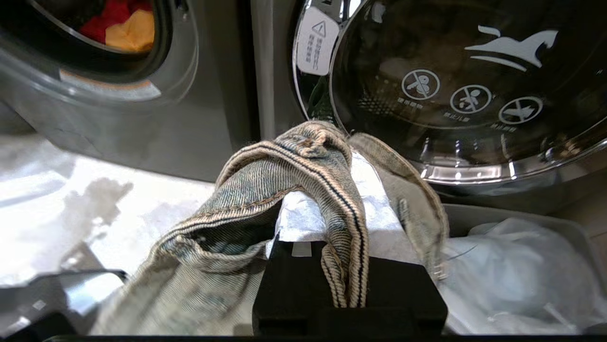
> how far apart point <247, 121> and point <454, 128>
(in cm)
Best guess: 42.1 cm.
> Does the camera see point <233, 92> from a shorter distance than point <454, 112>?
No
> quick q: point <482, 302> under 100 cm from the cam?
Yes
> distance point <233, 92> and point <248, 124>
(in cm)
They're about 10.5 cm apart.
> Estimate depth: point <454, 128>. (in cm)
Looks like 50.1 cm.
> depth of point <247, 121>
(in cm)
Its depth is about 69.0 cm.
